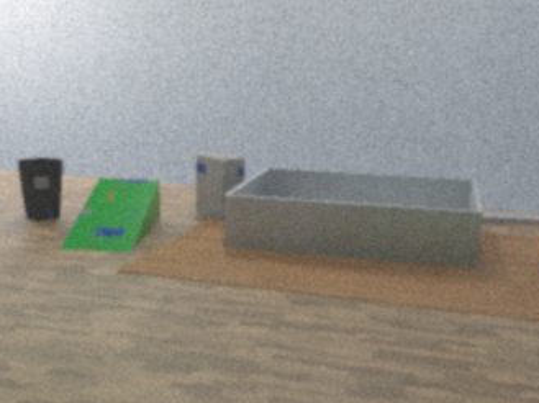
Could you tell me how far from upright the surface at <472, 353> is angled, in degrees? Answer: around 90 degrees
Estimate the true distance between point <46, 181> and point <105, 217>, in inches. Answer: around 4 inches
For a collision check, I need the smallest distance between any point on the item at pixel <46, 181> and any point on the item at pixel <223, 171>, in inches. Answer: around 6 inches
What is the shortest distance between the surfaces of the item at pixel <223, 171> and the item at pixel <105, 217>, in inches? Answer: around 2 inches
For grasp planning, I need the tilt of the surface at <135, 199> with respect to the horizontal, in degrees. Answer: around 17 degrees
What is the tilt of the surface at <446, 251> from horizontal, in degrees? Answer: around 90 degrees
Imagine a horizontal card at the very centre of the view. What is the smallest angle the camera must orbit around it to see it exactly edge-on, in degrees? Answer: around 11 degrees
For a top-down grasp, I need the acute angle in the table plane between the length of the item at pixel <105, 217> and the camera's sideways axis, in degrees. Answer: around 87 degrees
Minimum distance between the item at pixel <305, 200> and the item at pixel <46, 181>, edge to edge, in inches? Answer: around 8 inches
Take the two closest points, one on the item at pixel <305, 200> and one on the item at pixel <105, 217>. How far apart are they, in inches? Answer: around 3 inches
